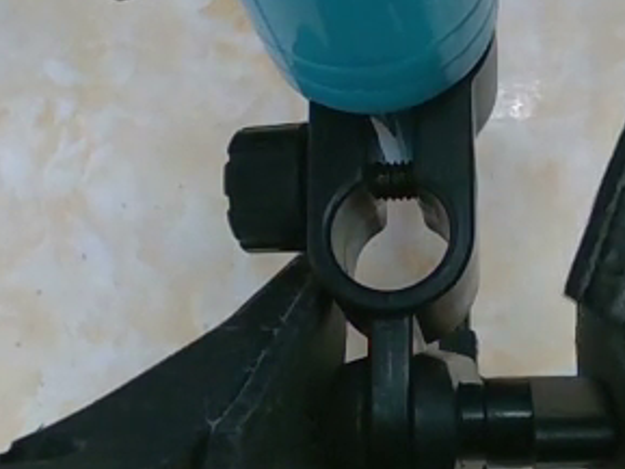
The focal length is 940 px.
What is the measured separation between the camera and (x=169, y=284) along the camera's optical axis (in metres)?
0.32

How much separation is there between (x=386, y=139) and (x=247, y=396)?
0.05 m

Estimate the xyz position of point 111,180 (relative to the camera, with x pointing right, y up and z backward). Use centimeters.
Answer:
(-6.8, 1.9, -33.5)

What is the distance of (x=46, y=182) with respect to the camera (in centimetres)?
34.0

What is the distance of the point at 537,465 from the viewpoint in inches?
4.53

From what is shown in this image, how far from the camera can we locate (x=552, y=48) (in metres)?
0.31

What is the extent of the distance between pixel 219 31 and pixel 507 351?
5.92 inches

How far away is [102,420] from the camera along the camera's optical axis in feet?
0.29

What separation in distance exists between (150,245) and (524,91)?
0.14 meters

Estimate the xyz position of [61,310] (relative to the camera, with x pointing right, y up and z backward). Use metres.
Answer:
(-0.082, -0.024, -0.331)

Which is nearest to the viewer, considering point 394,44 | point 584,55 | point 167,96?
point 394,44

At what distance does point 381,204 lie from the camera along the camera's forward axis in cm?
13.3

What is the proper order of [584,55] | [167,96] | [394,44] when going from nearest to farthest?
1. [394,44]
2. [584,55]
3. [167,96]

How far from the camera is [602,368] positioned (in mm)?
112

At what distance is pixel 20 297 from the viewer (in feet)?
1.10

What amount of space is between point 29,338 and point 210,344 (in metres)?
0.24

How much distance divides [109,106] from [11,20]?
52 millimetres

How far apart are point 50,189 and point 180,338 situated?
71 millimetres

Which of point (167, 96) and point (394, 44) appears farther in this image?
point (167, 96)

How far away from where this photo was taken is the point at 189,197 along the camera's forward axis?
0.33 meters

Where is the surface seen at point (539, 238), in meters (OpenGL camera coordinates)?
(0.075, -0.001, -0.300)
